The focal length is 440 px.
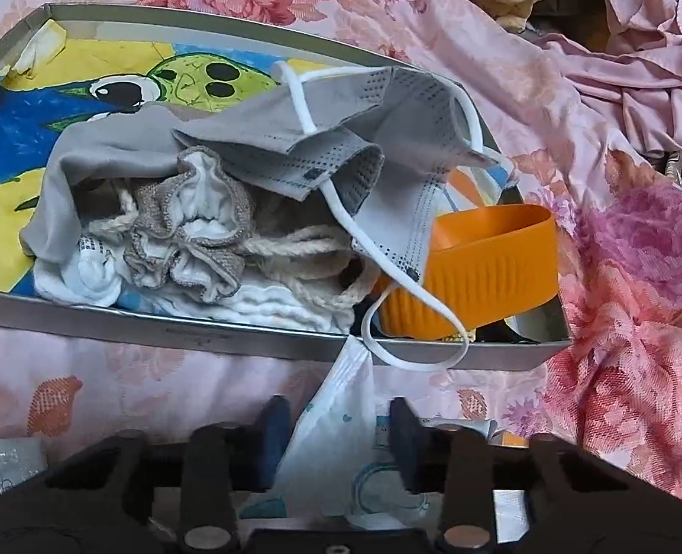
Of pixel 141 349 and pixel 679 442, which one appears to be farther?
pixel 679 442

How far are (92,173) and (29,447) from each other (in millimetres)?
93

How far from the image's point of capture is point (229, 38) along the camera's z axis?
0.975 feet

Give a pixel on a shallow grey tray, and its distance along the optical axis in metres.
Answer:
[55, 320], 0.140 metres

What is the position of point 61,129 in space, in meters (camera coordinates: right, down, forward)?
(-0.165, -0.091, 0.215)

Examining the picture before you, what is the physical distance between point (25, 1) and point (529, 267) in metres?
0.424

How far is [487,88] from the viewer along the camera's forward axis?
0.374 meters

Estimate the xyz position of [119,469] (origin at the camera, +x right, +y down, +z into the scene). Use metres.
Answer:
(-0.044, 0.038, 0.074)

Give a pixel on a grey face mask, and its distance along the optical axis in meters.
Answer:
(333,133), 0.115 meters

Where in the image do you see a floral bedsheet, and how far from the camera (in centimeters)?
(659, 311), 25.3 centimeters

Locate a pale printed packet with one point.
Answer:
[339,429]

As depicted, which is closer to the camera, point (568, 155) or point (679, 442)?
point (679, 442)

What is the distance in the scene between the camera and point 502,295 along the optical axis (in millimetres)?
181

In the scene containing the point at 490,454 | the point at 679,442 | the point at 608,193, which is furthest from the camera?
the point at 608,193

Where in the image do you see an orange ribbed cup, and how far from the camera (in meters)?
(481, 263), 0.172 meters

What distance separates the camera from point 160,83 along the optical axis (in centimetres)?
26.5

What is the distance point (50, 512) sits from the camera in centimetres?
5.5

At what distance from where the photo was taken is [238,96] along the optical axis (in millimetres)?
283

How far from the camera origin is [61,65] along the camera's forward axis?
24.4 centimetres

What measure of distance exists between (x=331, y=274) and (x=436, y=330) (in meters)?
0.049

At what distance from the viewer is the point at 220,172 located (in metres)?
0.128

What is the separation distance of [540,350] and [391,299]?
91 mm
